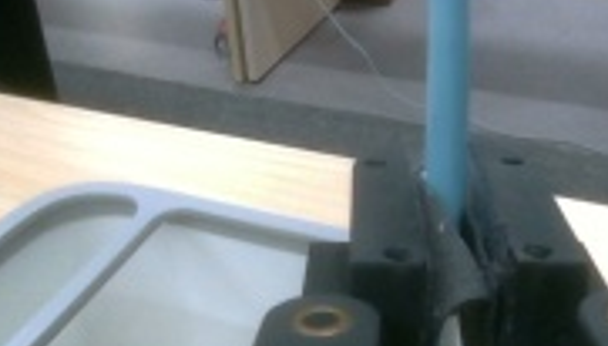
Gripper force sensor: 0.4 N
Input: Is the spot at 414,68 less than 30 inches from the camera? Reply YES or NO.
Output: NO
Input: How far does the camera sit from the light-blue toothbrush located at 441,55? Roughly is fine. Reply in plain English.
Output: In this image, the depth of the light-blue toothbrush located at 441,55 is roughly 4 inches.
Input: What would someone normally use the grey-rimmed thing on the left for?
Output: It looks like a divided container, which is normally used to keep items sorted in separate sections.
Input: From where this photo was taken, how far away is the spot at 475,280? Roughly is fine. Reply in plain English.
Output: In this image, the depth of the spot at 475,280 is roughly 3 inches.
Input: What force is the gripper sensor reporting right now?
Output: The gripper force sensor reads 0.4 N.
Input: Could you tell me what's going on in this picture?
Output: A black gripper is holding a slim blue rod-like object upright above a light table. A grey-rimmed container with divided sections sits on the table to the left. Behind it there is a grey floor with a thin cable and part of a wooden panel.
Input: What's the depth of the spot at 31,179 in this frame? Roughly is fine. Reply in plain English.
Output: Measured from the camera, the spot at 31,179 is 17 inches away.
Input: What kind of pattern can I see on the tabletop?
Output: The tabletop has a pale, streaky wood grain.
